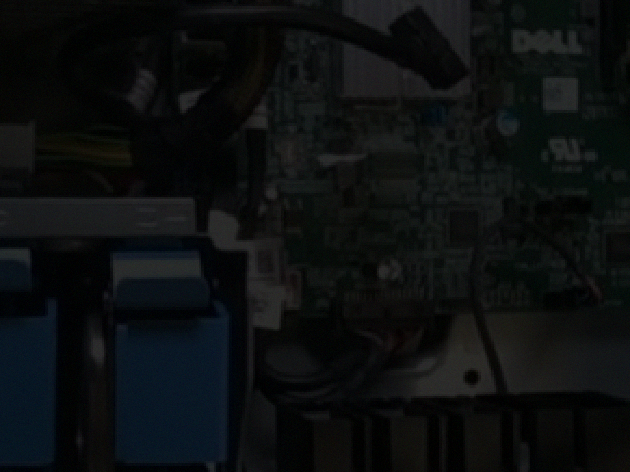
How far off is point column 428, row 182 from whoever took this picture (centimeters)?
32.6

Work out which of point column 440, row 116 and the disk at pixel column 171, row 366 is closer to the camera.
disk at pixel column 171, row 366

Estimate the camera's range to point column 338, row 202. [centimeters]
31.7

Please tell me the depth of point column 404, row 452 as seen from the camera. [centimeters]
24.2

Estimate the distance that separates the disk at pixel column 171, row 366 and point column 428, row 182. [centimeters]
18.4

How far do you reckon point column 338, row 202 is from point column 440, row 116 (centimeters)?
4.5

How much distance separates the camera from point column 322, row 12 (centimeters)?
22.7

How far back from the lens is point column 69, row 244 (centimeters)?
16.1

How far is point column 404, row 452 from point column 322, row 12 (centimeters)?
11.1

